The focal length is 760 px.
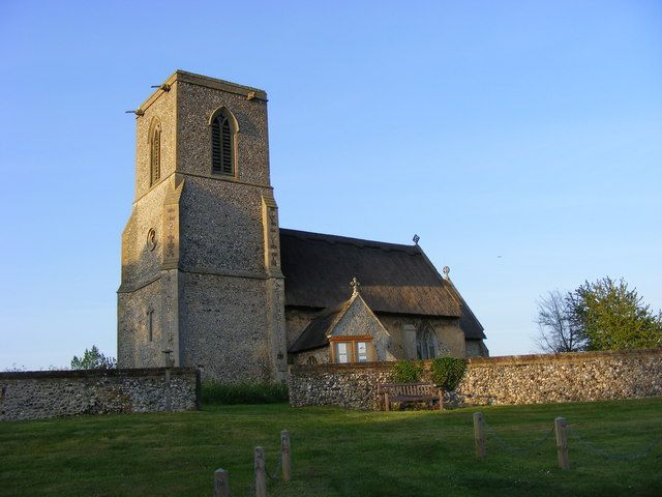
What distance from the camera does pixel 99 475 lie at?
47.5 feet

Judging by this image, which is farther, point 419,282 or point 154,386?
point 419,282

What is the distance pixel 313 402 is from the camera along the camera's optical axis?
26.5 m

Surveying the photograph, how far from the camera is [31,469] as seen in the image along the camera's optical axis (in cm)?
1510

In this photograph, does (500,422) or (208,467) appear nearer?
(208,467)

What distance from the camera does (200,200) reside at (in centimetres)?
3694

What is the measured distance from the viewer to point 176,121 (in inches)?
1485

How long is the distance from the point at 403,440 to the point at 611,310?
26.5 metres

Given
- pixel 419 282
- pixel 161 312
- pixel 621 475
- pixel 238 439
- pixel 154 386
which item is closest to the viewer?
pixel 621 475

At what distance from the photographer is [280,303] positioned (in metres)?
36.9

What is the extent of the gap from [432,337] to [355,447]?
27051 millimetres

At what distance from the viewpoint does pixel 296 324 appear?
3825 cm

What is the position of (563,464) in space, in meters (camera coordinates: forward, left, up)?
(13.85, -4.21, -3.91)

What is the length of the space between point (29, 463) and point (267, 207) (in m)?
24.2

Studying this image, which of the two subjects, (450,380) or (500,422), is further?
(450,380)

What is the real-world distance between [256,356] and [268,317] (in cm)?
201

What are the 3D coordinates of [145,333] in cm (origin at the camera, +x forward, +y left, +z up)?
(3634, 884, -406)

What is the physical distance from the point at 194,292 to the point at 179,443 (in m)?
17.7

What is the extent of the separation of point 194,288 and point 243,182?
6.81 meters

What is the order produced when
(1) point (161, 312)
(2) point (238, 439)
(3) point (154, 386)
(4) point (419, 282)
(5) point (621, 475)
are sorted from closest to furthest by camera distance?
1. (5) point (621, 475)
2. (2) point (238, 439)
3. (3) point (154, 386)
4. (1) point (161, 312)
5. (4) point (419, 282)

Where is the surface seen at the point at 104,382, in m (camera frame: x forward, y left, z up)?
(22.77, 6.74, -3.99)

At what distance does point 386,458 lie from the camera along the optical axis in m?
15.4

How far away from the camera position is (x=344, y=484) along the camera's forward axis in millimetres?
13297
